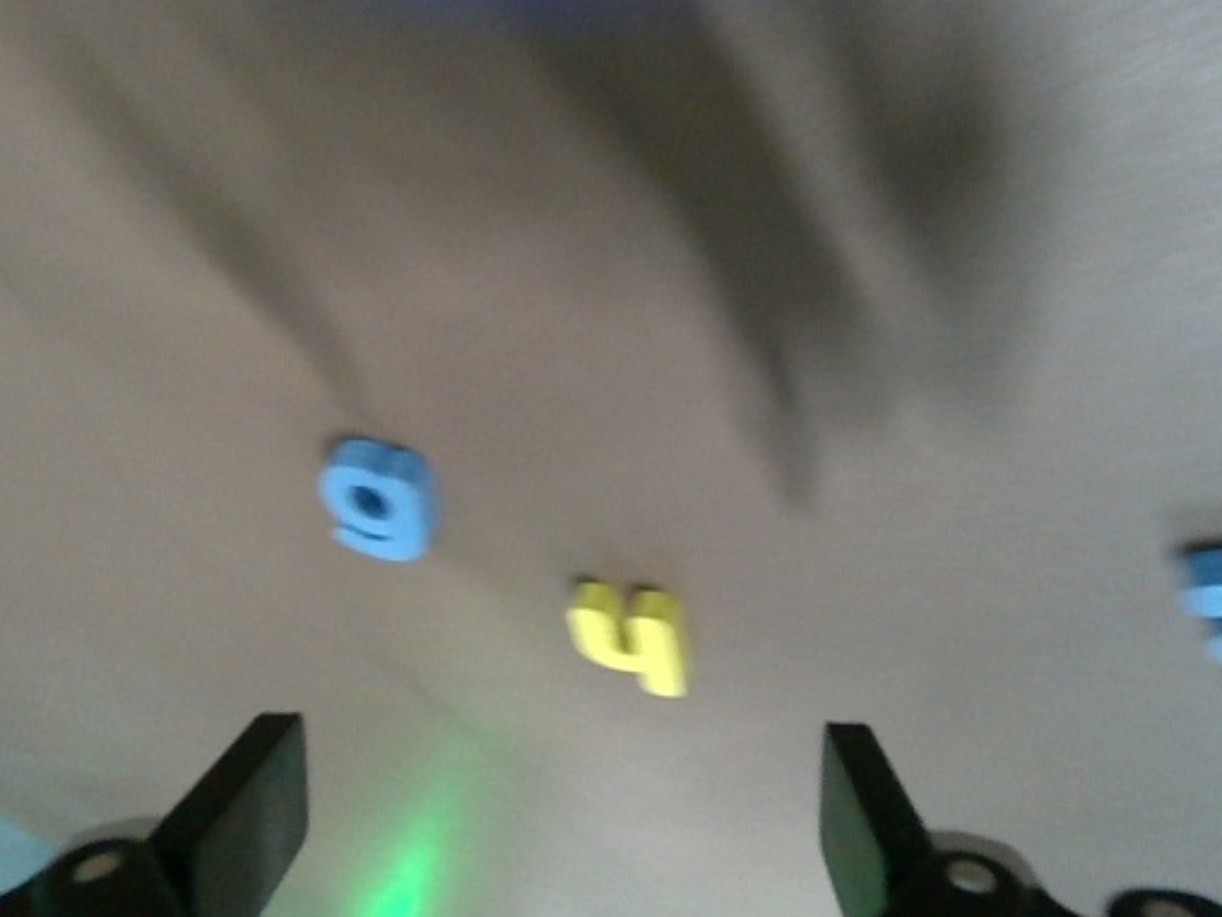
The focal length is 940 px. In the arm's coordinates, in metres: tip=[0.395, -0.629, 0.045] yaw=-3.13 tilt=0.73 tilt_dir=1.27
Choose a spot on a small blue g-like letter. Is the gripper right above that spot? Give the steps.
Small blue g-like letter: at (378, 487)
Where the gripper would land: (639, 540)
Gap right in the image: about -0.057 m
Gap up in the image: about 0.009 m
Image right, in the arm's axes = (cos(yaw), sin(yaw)) = (cos(-3.13), sin(-3.13)) = (-1.000, -0.012)
Image up, in the arm's axes = (-sin(yaw), cos(yaw)) = (0.012, -1.000)
Move = gap right * image right + gap up * image up = -0.057 * (-1.000, -0.012) + 0.009 * (0.012, -1.000) = (0.057, -0.008) m
New position = tip + move = (0.395, -0.629) + (0.057, -0.008) = (0.452, -0.637) m
Length of the move = sqrt(0.057^2 + (-0.008)^2) = 0.058 m
Lined up (within 0.02 m)? 0.058 >= 0.02, so no
